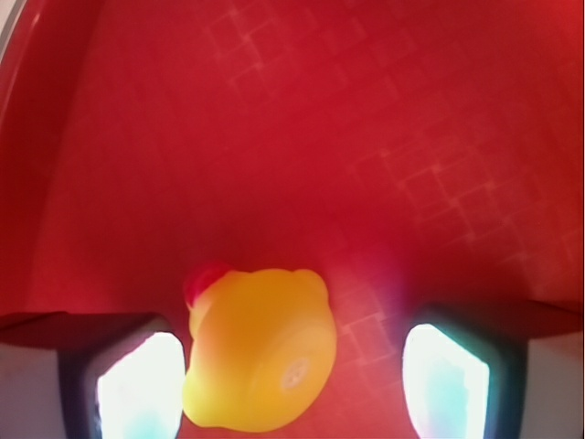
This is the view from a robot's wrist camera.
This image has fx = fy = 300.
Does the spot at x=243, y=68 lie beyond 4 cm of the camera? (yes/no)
Yes
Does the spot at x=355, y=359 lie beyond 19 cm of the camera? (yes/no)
No
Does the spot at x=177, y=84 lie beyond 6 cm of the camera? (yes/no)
Yes
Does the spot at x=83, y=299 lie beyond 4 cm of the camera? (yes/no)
Yes
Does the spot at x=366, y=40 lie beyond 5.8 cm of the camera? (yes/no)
Yes
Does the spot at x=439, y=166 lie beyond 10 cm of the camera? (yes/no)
No
